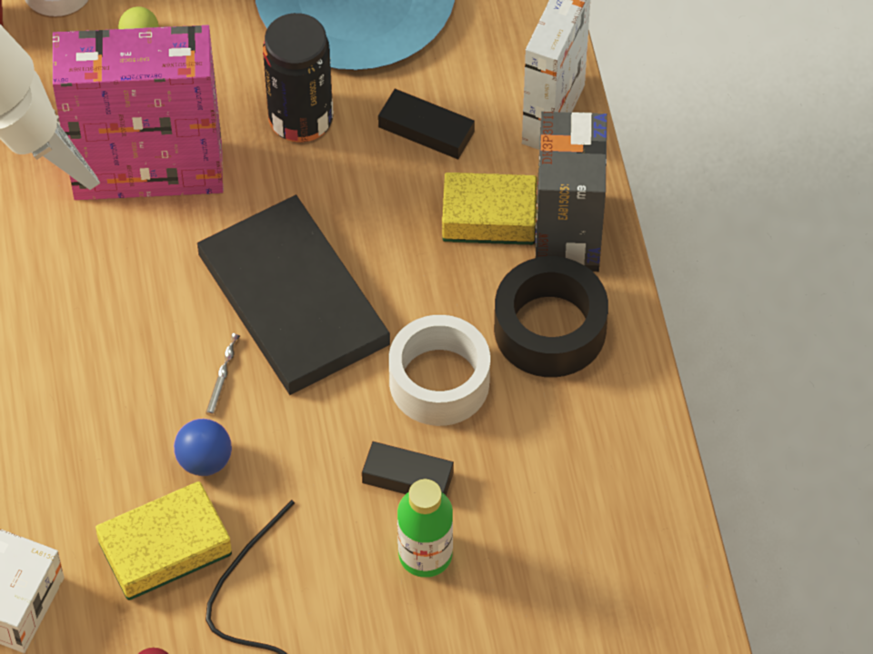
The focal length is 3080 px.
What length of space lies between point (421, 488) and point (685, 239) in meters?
1.26

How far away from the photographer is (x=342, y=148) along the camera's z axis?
10.625 ft

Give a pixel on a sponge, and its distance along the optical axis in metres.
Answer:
[164,540], 2.964 metres

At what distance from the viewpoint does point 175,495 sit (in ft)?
9.81

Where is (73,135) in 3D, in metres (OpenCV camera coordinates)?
(-0.366, -0.193, 3.103)

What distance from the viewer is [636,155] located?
4146 mm

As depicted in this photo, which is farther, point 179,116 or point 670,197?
point 670,197

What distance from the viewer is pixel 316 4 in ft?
10.92

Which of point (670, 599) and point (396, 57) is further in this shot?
point (396, 57)

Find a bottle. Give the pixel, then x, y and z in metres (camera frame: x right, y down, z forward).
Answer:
(425,530), at (-0.011, 0.192, 2.904)

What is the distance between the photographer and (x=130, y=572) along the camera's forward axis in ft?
9.67

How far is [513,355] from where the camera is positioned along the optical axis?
3088 millimetres

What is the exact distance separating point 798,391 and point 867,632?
13.68 inches

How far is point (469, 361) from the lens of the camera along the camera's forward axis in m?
3.10

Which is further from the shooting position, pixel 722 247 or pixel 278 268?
pixel 722 247

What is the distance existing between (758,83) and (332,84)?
1.08m

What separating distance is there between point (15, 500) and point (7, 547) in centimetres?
10.1

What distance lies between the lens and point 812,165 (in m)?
4.14

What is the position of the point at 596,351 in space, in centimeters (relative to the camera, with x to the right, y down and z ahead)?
(16.0, 2.4, 309.5)
